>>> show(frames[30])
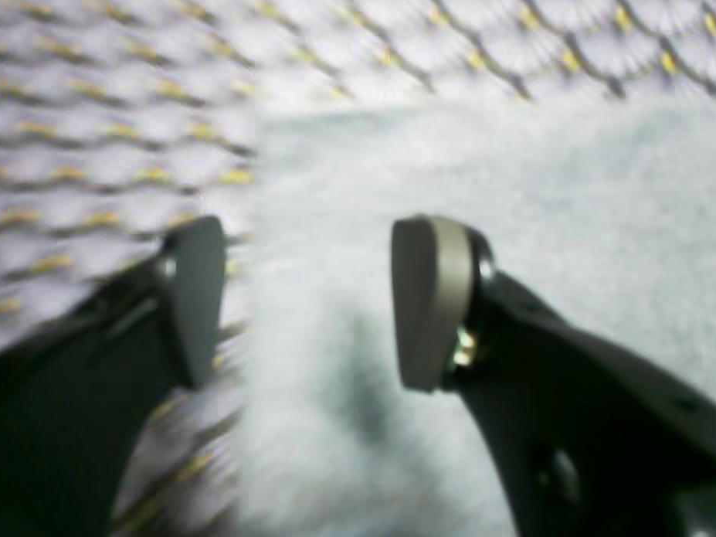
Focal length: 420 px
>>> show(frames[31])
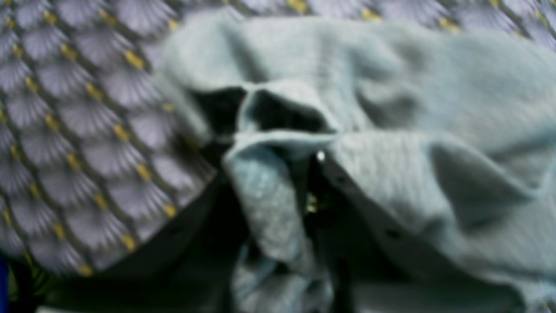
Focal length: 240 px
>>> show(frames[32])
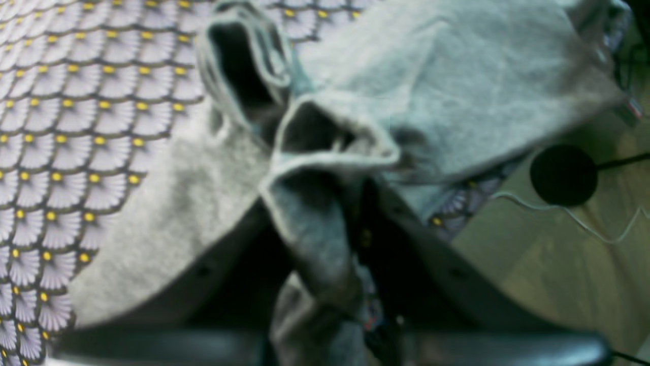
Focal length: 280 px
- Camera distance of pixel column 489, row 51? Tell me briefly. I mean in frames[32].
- 192 mm from the camera.
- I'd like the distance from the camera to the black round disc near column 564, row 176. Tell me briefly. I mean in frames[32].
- It's roughly 931 mm from the lens.
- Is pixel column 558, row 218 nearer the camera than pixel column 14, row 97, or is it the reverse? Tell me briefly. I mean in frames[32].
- It's pixel column 14, row 97.
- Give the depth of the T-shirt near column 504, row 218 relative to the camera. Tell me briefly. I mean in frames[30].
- About 178 mm from the camera.
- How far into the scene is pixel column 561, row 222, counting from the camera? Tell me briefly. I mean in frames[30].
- 179 mm, roughly.
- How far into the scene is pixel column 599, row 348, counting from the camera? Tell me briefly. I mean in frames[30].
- Approximately 67 mm.
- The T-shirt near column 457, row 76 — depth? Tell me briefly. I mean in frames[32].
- The camera is 187 mm from the T-shirt near column 457, row 76.
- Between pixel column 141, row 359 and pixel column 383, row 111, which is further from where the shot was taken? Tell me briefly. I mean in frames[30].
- Pixel column 383, row 111 is deeper.
